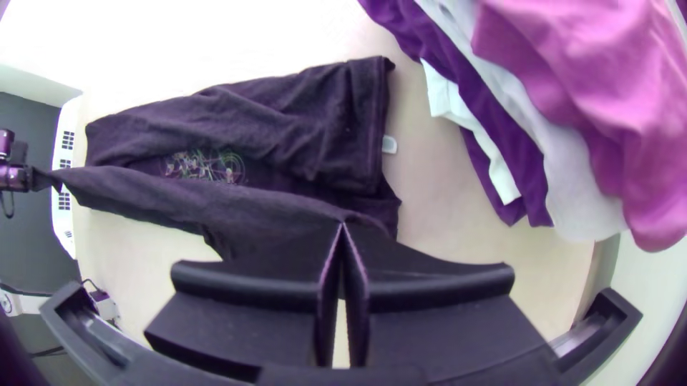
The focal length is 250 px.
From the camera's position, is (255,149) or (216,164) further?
(216,164)

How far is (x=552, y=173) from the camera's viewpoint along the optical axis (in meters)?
0.10

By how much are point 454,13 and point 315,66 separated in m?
0.16

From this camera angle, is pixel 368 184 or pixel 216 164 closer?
pixel 368 184

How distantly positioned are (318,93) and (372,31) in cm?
10.7

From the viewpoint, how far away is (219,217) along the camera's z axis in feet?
0.73

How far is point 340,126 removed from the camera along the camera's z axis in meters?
0.23

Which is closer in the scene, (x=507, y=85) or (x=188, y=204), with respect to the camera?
(x=507, y=85)

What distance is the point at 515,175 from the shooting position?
0.18 metres

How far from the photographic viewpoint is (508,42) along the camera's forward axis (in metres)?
0.10

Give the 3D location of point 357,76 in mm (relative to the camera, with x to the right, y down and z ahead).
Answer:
(13, -87, 233)

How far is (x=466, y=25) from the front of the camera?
12.0cm

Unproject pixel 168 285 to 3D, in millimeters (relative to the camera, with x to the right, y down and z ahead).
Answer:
(-284, 197, 286)

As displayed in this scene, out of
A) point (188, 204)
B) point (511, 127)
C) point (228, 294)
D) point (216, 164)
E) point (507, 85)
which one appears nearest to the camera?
point (228, 294)

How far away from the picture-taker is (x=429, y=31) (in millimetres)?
155

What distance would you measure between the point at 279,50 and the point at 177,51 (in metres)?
0.21

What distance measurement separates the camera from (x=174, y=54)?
31.8 cm

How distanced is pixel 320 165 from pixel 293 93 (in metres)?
0.08

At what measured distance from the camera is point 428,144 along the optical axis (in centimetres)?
24.4

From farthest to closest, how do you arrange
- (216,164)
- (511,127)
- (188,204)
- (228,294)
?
(216,164)
(188,204)
(511,127)
(228,294)

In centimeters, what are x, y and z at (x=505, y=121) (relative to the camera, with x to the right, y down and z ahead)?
(11.9, -3.1, 15.1)

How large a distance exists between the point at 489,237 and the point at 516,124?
0.14 meters
